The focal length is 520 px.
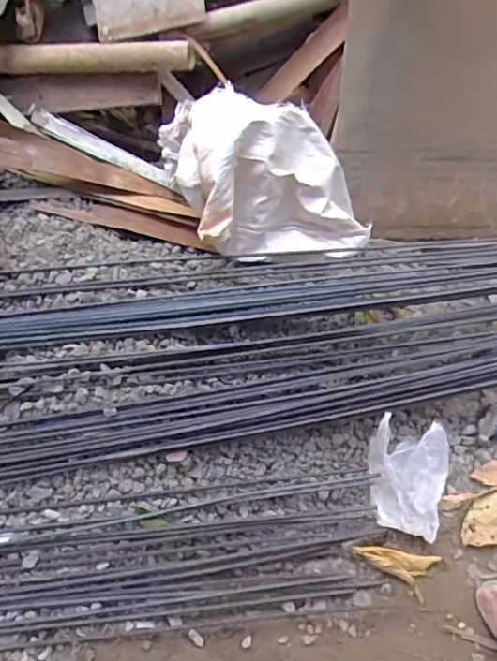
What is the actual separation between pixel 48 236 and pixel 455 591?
1179mm

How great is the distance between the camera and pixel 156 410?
1129mm

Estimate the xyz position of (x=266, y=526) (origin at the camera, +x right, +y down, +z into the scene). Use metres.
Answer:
(0.040, 0.426, 1.139)

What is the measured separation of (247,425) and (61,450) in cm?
40.2

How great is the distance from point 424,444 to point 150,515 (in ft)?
2.00

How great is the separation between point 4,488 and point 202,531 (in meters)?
0.44

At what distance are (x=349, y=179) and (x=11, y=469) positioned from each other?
1.06 meters

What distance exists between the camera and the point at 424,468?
3.719 ft

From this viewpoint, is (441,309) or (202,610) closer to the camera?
(202,610)

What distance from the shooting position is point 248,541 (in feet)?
3.70

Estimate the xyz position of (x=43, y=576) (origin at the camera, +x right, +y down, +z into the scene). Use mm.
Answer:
(-428, 514, 1096)

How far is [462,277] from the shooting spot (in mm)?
1202

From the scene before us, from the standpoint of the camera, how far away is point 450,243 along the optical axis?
130.1 centimetres

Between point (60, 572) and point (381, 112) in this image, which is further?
point (381, 112)

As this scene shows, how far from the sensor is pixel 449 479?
3.944 feet

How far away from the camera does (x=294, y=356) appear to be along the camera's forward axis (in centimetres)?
115.2

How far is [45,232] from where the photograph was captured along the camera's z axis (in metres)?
1.22

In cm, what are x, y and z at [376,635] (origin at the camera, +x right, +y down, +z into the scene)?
(26.0, 62.0, 106.5)

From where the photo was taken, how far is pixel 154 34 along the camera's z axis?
4.148 ft

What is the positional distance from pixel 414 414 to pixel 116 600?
76.9cm
